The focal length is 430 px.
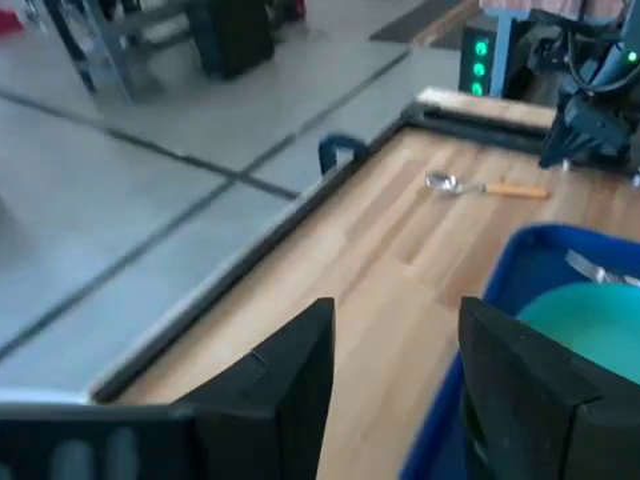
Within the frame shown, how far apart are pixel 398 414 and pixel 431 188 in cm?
39.0

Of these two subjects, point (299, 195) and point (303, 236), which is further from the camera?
point (299, 195)

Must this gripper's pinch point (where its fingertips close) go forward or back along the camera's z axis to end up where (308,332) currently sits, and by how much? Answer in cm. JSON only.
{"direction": "back", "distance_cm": 2.4}

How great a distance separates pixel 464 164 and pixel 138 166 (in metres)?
2.49

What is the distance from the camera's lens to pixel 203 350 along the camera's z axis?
525mm

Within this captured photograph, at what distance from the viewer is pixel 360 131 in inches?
108.66

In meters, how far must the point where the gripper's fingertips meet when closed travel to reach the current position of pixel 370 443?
0.35

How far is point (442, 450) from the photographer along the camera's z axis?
392mm

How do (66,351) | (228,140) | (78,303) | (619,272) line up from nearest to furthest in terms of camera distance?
(619,272), (66,351), (78,303), (228,140)

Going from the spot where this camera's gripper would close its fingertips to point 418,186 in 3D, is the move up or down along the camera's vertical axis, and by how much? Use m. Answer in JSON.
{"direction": "up", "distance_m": 0.110}

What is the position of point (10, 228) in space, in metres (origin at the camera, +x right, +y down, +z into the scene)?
(-1.638, -0.060, 2.453)

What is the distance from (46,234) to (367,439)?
2453 millimetres

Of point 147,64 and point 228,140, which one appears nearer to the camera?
point 228,140

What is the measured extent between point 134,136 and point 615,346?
10.559ft

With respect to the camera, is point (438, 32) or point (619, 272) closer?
point (619, 272)

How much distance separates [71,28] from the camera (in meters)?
3.88

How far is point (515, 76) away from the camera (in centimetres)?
194.2

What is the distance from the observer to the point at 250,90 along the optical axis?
3.47 meters

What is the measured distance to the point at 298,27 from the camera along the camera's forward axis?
14.910 ft

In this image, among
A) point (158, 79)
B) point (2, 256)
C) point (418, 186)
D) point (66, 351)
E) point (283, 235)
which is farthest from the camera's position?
point (158, 79)

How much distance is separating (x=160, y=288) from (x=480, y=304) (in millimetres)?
1968

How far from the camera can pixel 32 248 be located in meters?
2.29

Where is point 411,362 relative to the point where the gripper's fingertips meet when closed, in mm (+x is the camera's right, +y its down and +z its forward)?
(80, 115, 360)

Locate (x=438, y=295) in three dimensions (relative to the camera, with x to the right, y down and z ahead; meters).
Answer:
(0.149, 0.069, 0.530)

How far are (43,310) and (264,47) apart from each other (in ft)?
9.07

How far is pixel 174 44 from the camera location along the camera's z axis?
4.07 metres

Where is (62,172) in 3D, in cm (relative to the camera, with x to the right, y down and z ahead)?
(-159.6, -41.9, 284.9)
